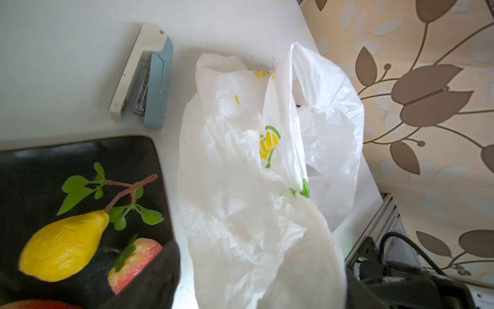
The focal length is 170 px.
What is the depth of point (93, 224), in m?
0.18
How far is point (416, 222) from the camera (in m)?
0.57
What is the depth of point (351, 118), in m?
0.25
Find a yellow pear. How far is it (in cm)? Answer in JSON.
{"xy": [60, 248], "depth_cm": 15.8}
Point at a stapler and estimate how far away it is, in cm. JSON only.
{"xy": [143, 87], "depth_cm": 25.2}
